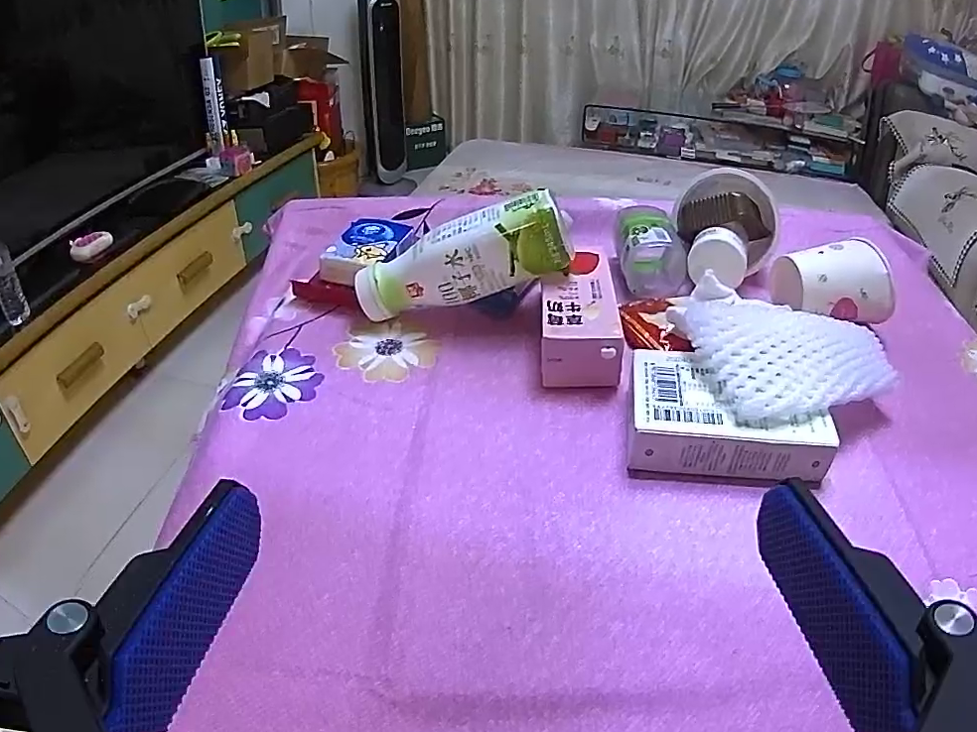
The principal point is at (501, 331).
Please provide the camera-relative position of the dark television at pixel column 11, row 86 as an (x, y, z) triple in m, using the convention x forward, y left, z up.
(1.088, 1.232, 0.595)

Tell me the coordinates of the bottle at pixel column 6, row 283 in the camera's frame of reference, where the axes are x forward, y left, z up, in m.
(1.022, 1.087, 0.086)

